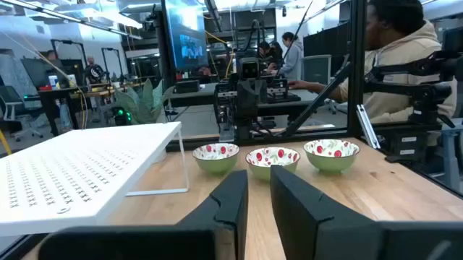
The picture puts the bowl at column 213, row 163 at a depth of 54.8 cm.
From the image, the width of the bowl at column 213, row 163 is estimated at 9.7 cm.
